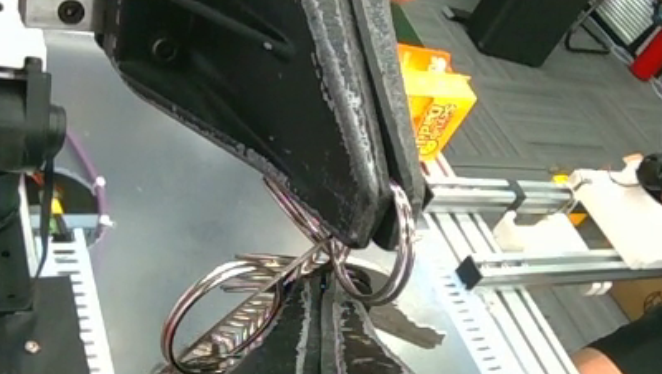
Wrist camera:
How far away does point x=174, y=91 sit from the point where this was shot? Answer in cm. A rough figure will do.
16
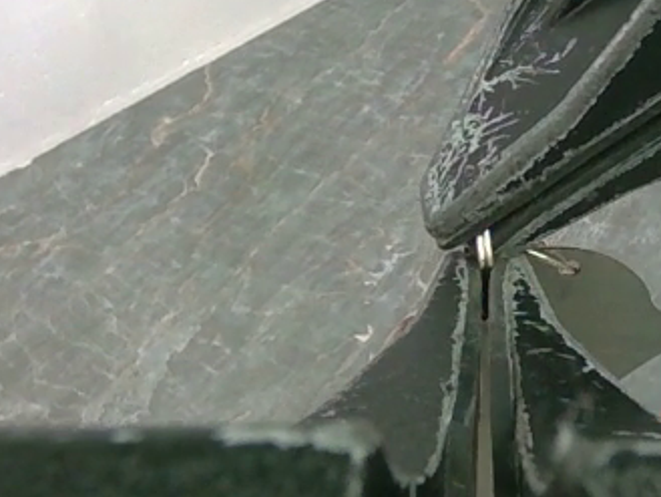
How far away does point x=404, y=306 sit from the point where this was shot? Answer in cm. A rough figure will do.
54
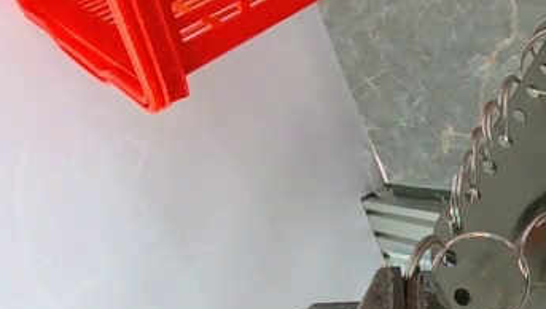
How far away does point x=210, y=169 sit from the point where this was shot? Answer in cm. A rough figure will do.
74
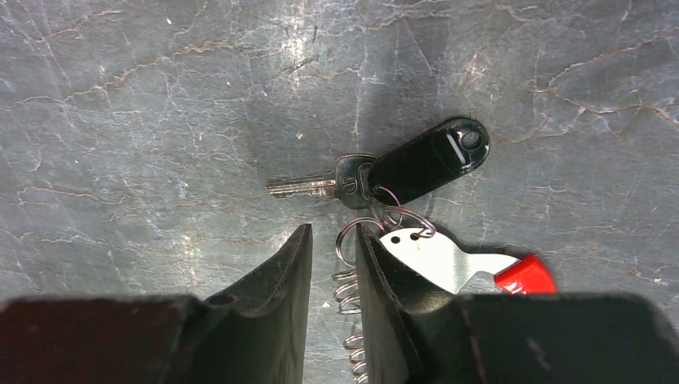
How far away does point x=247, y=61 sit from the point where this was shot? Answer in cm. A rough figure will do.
13
